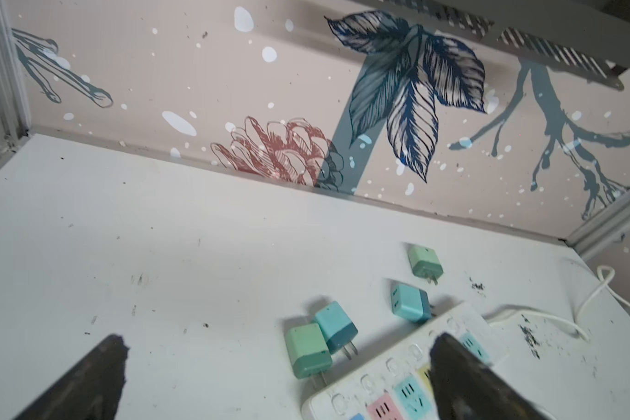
**Rejecting the object shown lower in the frame, which of the white power strip or the blue socket block @ 338,328 would be chosen?**
the blue socket block

**If the gripper ignored the item closer to the image's top edge, which of the white power strip or the blue socket block @ 338,328 would it pick?**
the white power strip

